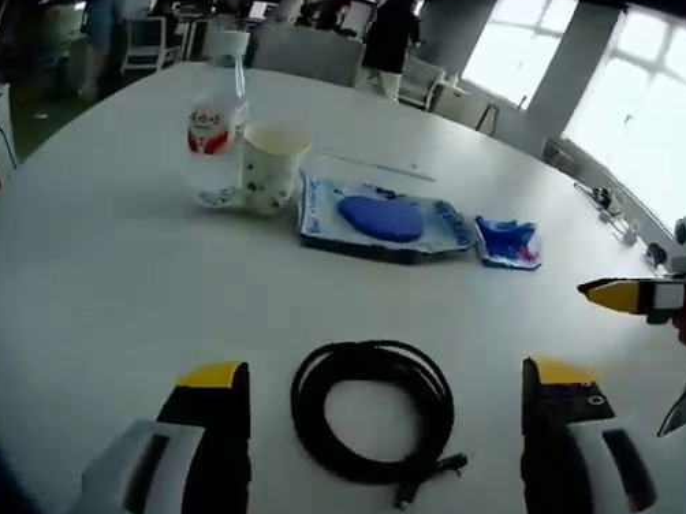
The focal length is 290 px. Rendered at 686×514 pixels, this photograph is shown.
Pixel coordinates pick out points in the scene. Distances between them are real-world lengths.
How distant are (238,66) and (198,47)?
478.5 cm

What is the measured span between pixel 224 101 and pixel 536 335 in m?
0.397

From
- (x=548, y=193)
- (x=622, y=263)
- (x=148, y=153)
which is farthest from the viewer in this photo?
(x=548, y=193)

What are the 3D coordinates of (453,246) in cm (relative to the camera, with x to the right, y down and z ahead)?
(12.9, -1.1, 32.2)

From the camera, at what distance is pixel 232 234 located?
0.266 metres

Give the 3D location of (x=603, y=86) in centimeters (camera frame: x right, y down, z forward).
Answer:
(225.3, -150.5, 141.2)

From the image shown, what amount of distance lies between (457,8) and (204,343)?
19.654 ft

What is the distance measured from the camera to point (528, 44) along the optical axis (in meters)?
2.229

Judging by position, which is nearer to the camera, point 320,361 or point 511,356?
point 320,361

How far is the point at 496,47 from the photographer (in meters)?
2.747

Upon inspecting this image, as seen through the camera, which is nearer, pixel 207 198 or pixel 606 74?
pixel 207 198

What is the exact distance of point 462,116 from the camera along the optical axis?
9.800ft

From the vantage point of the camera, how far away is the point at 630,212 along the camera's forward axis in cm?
131.3

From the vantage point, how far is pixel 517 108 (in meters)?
2.483

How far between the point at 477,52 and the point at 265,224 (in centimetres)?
457.0

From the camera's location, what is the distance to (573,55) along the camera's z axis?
1.602 meters

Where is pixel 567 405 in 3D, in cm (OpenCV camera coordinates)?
(6.8, 5.0, 6.2)

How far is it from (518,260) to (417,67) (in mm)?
3126

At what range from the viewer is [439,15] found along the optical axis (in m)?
4.001

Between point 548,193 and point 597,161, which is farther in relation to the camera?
point 597,161

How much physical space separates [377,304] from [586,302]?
376 mm

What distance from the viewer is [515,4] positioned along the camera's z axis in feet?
7.431

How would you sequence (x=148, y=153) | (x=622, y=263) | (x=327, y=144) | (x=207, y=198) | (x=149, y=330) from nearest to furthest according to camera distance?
(x=149, y=330) → (x=207, y=198) → (x=148, y=153) → (x=327, y=144) → (x=622, y=263)
